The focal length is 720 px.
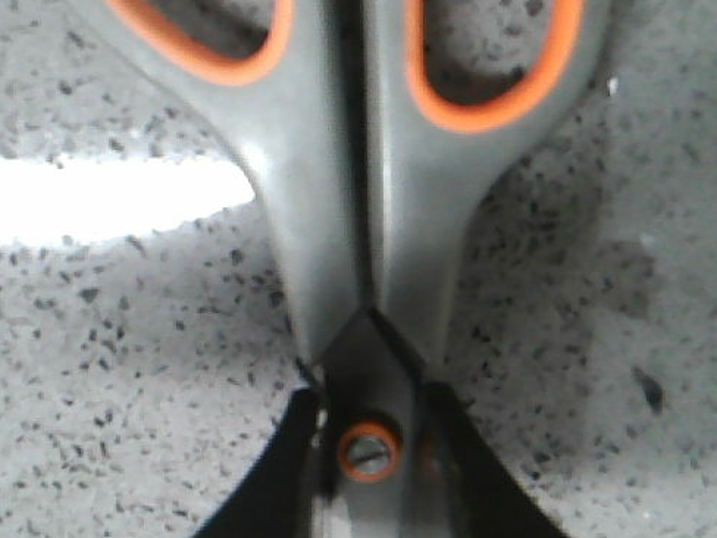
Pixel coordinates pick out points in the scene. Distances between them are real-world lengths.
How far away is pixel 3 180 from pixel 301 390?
0.205 ft

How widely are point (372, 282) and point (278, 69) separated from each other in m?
0.036

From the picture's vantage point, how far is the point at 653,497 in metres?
0.141

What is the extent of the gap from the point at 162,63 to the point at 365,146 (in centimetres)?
3.1

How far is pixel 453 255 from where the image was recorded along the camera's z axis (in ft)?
0.369

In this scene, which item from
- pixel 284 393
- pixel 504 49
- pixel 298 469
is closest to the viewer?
pixel 298 469

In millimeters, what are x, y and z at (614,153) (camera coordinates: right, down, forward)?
(43, -19, 120)

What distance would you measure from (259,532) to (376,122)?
5.8cm

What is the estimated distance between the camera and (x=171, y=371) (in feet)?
0.441

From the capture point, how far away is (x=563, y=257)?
12.6 cm

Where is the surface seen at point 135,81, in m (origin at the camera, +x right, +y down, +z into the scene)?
(-0.036, -0.031, 0.118)

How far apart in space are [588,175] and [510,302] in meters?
0.026

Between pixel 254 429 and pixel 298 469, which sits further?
pixel 254 429

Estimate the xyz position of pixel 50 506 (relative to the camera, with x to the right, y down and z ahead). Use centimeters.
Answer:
(-6.0, 4.6, 14.4)

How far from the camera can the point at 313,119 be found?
104mm

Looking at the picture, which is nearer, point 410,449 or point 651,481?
point 410,449

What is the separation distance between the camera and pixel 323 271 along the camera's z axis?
112 mm

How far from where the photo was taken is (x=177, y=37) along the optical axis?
10.0 centimetres

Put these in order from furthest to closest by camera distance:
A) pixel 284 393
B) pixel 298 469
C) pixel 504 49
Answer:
pixel 284 393 → pixel 504 49 → pixel 298 469

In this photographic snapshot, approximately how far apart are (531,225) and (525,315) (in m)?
0.017

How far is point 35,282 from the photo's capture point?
12.9cm

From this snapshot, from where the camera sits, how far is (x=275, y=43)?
0.100 m

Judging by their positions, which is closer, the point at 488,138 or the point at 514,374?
the point at 488,138
